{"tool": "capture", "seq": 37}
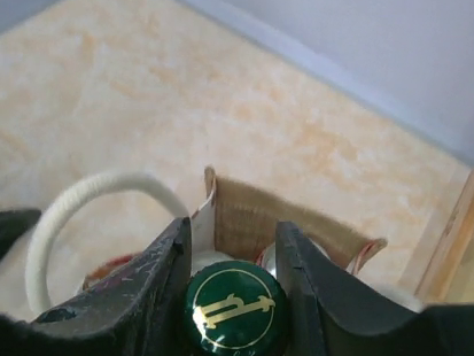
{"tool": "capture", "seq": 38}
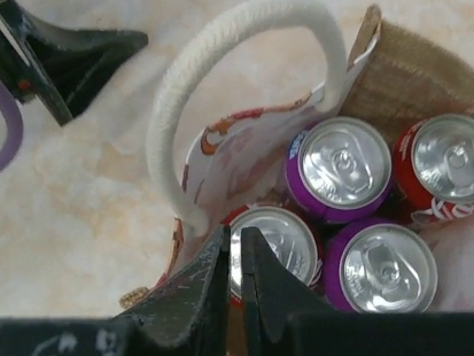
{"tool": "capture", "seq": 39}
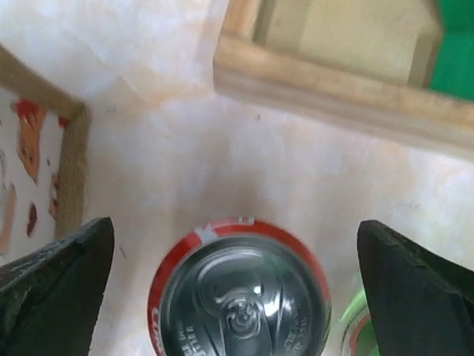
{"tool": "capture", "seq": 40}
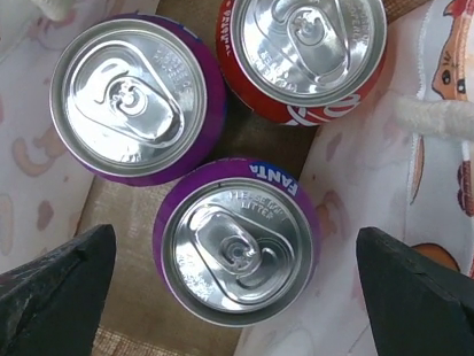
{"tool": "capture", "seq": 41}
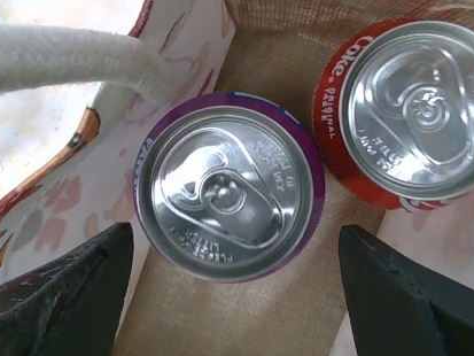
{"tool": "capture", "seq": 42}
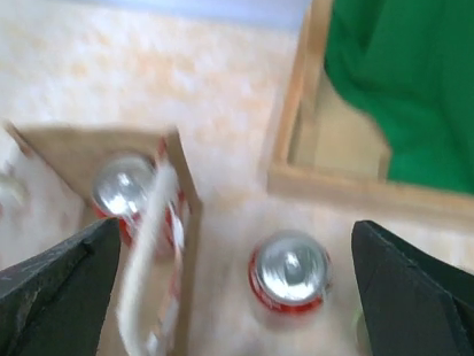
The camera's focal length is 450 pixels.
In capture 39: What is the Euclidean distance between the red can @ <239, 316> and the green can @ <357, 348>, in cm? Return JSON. {"answer_cm": 10.2}
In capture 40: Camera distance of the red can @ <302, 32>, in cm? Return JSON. {"answer_cm": 15.2}
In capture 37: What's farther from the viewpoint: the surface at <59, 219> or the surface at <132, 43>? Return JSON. {"answer": "surface at <132, 43>"}
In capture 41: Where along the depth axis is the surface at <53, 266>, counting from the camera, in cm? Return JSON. {"answer_cm": 10.4}
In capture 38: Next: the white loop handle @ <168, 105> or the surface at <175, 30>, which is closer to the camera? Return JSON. {"answer": "white loop handle @ <168, 105>"}
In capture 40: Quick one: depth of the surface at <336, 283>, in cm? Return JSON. {"answer_cm": 17.2}
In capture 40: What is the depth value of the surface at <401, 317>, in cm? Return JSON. {"answer_cm": 10.7}
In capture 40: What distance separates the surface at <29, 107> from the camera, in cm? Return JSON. {"answer_cm": 18.2}
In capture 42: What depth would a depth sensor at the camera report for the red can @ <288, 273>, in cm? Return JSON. {"answer_cm": 32.7}
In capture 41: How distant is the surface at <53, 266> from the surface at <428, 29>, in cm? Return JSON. {"answer_cm": 12.0}
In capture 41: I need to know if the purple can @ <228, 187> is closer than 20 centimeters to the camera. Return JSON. {"answer": true}
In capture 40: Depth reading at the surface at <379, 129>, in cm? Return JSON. {"answer_cm": 16.4}
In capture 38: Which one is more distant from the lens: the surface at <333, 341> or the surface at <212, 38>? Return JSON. {"answer": "surface at <212, 38>"}
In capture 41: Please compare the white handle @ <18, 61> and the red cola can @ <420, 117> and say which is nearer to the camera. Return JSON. {"answer": "white handle"}
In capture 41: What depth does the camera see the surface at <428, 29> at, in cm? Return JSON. {"answer_cm": 12.9}
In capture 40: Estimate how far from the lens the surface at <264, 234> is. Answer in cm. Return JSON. {"answer_cm": 15.9}
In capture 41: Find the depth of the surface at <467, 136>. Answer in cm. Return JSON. {"answer_cm": 13.3}
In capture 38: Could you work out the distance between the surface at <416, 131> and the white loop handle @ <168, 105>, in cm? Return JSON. {"answer_cm": 17.7}
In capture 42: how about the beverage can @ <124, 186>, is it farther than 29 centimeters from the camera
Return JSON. {"answer": true}
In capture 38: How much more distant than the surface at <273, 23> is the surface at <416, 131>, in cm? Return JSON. {"answer_cm": 12.8}
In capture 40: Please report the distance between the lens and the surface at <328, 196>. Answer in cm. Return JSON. {"answer_cm": 20.7}
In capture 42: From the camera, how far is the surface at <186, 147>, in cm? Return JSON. {"answer_cm": 51.4}
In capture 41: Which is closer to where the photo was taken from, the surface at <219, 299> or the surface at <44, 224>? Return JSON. {"answer": "surface at <44, 224>"}
